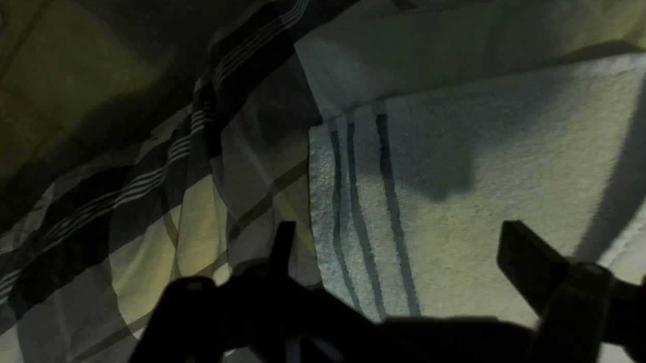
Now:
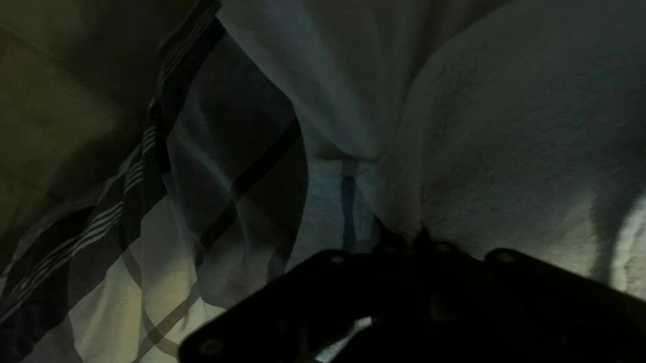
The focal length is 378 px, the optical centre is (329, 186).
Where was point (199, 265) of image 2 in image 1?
[232, 239]
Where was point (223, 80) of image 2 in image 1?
[279, 96]
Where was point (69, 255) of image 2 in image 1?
[111, 206]
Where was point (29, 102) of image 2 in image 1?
[69, 49]
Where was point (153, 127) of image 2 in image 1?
[203, 113]
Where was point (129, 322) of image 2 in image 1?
[162, 273]
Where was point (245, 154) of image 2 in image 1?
[287, 160]
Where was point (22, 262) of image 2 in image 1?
[62, 203]
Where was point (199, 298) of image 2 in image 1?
[225, 264]
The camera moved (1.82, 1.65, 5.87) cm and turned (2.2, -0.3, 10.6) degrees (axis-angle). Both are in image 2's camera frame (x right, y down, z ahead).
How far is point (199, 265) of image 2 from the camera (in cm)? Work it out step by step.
Match in image 1: (232, 239)
Lens distortion: small
Corrected for the turn = (232, 239) rotated by (-2.2, 0.3, -10.6) degrees = (246, 271)
Disparity in x = 246 - 199 = 47 px
Pixels from centre = 246 - 329 = -83 px
Depth = (focal length · move right - pixels from centre · move ahead) / disparity = (378 · 1.82 - (-83) · 5.87) / 47 = (687.96 - (-487.21)) / 47 = 1175.17 / 47 = 25.0 cm
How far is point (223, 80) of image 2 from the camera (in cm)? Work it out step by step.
Match in image 1: (279, 96)
Lens distortion: small
Corrected for the turn = (279, 96) rotated by (-2.2, 0.3, -10.6) degrees = (267, 122)
Disparity in x = 267 - 223 = 44 px
Pixels from centre = 267 - 329 = -62 px
Depth = (focal length · move right - pixels from centre · move ahead) / disparity = (378 · 1.82 - (-62) · 5.87) / 44 = (687.96 - (-363.94)) / 44 = 1051.9 / 44 = 23.9 cm
